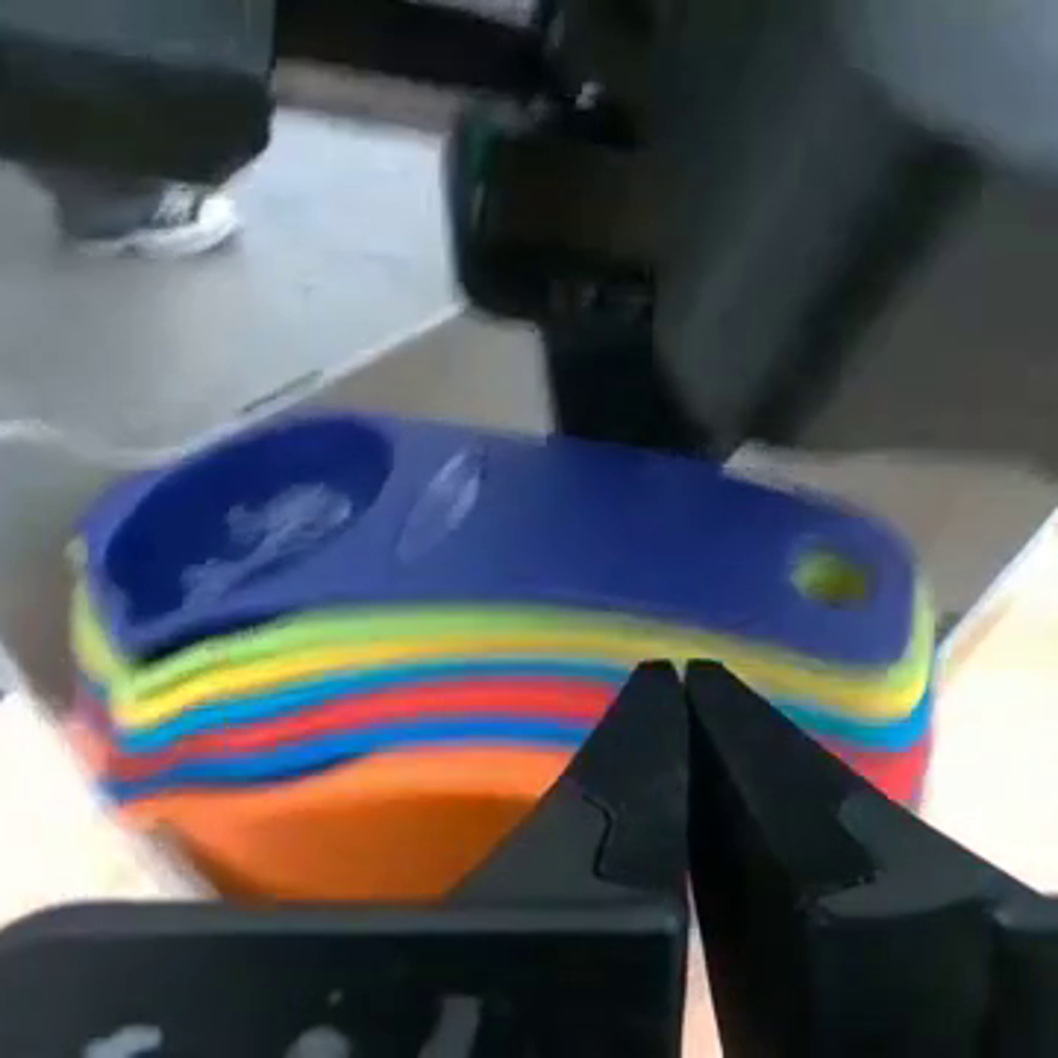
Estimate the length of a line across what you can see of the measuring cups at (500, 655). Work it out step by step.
True size ≈ 12.6 cm
Opposite edges: (74, 655), (933, 655)
Apparent size = 933 − 74 = 859 px
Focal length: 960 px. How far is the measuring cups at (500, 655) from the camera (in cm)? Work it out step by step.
Depth = focal length × true size ÷ apparent size = 960 × 12.6 ÷ 859 = 14.1 cm
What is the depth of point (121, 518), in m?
0.15
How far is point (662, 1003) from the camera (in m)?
0.04
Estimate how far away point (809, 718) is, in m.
0.12
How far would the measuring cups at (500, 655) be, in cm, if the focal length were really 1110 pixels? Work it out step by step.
Depth = focal length × true size ÷ apparent size = 1110 × 12.6 ÷ 859 = 16.3 cm
